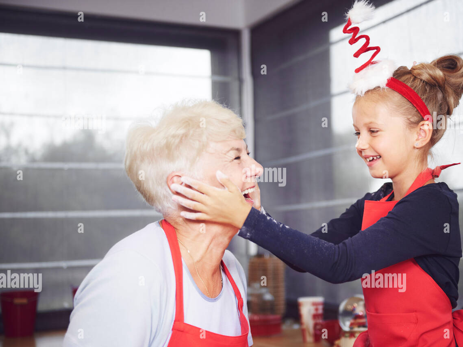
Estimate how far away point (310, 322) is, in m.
2.867
